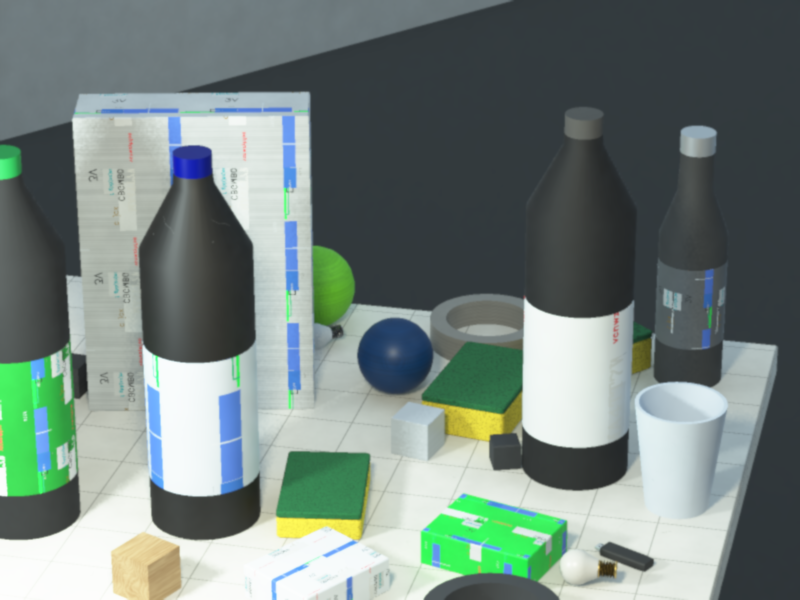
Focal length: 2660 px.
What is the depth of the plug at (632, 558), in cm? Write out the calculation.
True size ≈ 4.8 cm
Edges: (596, 545), (652, 566)
Apparent size = √((652 − 596)² + (566 − 545)²) = 60 px
Distance = focal length × true size / apparent size = 2660 × 4.8 / 60 = 212.8 cm
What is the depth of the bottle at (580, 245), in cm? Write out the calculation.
True size ≈ 31.7 cm
Edges: (574, 490), (584, 107)
Apparent size = √((584 − 574)² + (490 − 107)²) = 383 px
Distance = focal length × true size / apparent size = 2660 × 31.7 / 383 = 220.2 cm
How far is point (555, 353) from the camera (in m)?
2.123
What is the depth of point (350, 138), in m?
5.057
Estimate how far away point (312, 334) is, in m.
2.273
